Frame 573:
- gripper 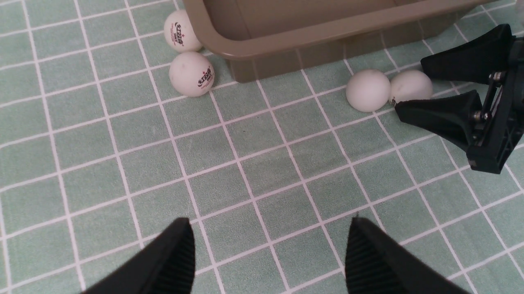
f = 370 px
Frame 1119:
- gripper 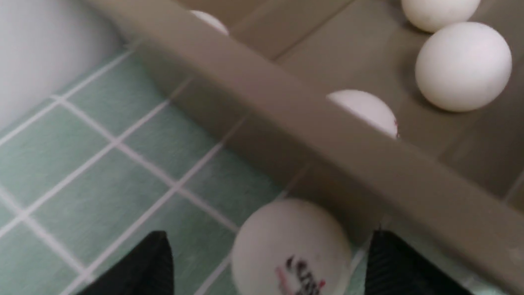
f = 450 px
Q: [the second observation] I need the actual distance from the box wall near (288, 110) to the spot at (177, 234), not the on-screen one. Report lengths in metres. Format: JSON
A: {"value_m": 0.095}
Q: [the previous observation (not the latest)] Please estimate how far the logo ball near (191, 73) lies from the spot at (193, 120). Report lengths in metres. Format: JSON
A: {"value_m": 0.043}
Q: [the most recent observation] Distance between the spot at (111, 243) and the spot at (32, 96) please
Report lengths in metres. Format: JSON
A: {"value_m": 0.093}
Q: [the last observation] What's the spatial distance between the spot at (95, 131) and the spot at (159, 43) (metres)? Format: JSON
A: {"value_m": 0.105}
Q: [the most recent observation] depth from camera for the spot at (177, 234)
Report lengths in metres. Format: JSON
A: {"value_m": 0.185}
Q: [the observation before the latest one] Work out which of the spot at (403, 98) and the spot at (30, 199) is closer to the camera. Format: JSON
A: {"value": "spot at (30, 199)"}
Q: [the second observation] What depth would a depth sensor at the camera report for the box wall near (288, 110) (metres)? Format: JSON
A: {"value_m": 0.112}
